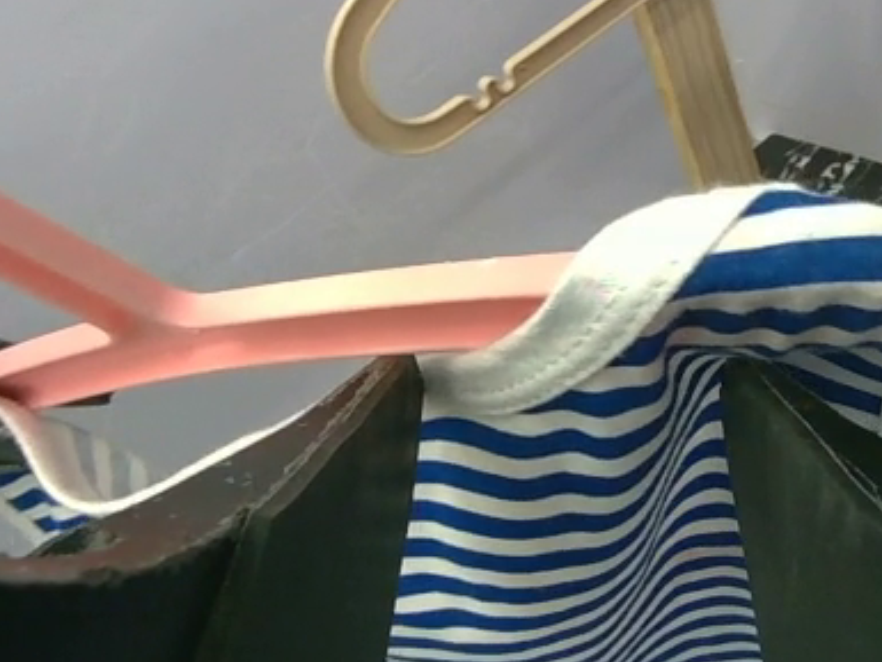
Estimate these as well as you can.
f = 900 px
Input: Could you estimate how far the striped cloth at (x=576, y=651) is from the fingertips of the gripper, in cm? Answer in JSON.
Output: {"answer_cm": 5.8}
